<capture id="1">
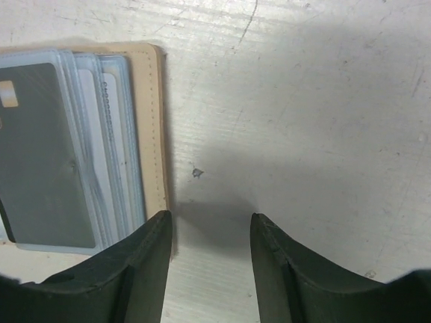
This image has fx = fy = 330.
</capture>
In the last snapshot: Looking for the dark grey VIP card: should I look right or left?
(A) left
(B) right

(A) left

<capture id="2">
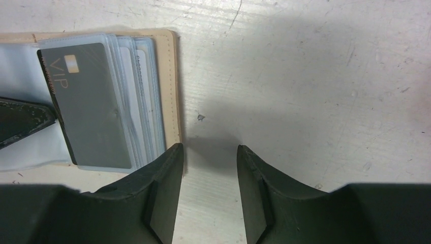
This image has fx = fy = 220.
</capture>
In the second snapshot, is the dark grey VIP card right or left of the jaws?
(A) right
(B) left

(B) left

